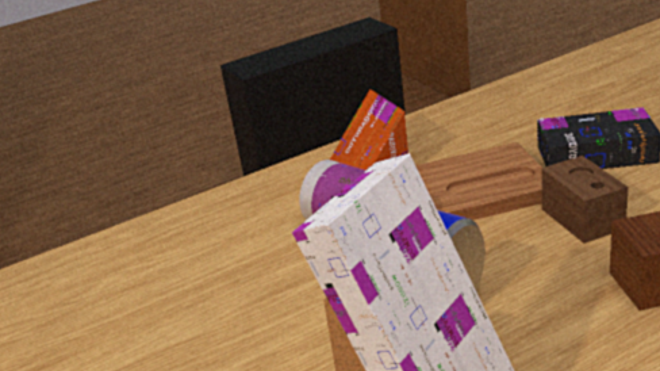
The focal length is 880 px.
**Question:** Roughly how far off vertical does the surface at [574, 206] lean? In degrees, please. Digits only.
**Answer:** 0

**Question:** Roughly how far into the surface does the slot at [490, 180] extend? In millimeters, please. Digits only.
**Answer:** 5

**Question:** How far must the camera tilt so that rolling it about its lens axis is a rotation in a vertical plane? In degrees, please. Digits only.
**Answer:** 29

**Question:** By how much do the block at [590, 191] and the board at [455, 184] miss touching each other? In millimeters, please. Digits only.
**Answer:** 6

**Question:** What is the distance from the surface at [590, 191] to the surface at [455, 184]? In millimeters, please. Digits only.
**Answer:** 145

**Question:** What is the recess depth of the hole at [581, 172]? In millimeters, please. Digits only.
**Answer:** 4

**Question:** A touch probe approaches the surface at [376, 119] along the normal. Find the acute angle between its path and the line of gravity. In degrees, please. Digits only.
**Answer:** 48

